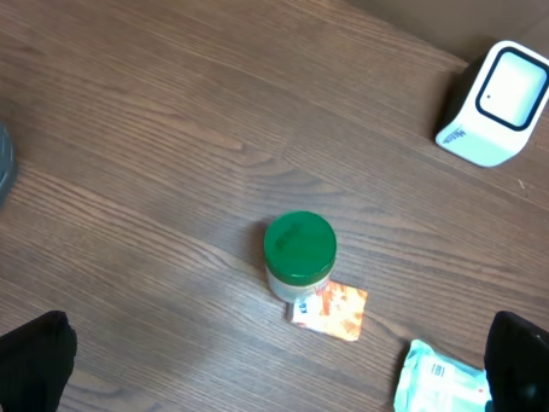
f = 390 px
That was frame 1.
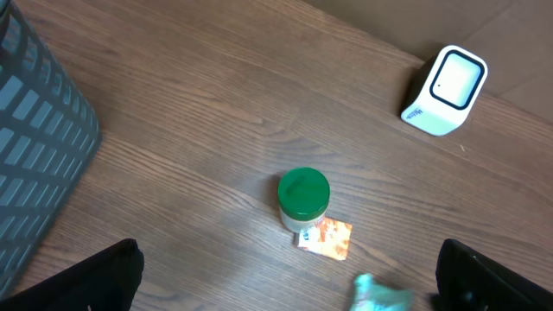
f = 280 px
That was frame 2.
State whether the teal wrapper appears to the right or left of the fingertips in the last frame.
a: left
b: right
b
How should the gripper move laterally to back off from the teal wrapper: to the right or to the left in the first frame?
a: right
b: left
b
